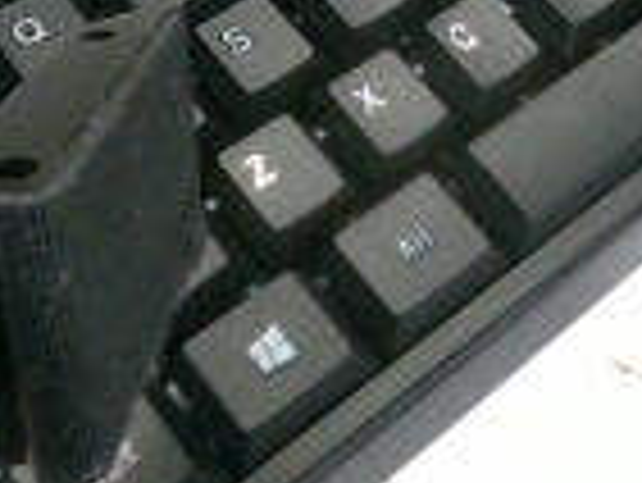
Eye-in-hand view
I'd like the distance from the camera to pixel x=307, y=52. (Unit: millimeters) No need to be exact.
143 millimeters
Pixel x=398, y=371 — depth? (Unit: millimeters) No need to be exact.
130 millimeters
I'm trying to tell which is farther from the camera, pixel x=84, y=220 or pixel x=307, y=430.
Pixel x=307, y=430
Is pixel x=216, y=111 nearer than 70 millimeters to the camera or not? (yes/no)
No
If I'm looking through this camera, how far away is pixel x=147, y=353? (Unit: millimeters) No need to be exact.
96 millimeters
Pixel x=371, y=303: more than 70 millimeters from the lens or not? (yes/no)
Yes
